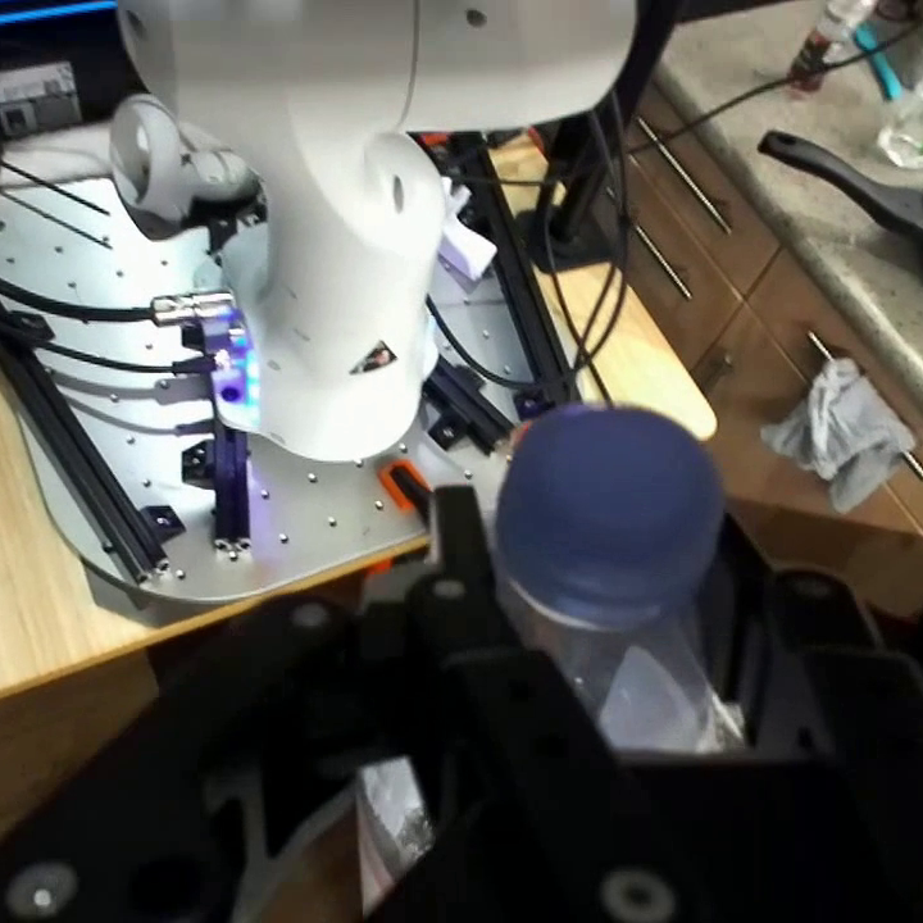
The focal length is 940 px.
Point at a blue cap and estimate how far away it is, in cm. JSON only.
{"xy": [613, 491], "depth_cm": 13.8}
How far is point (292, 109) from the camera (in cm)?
44.5
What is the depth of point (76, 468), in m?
0.691
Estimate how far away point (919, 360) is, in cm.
97.3
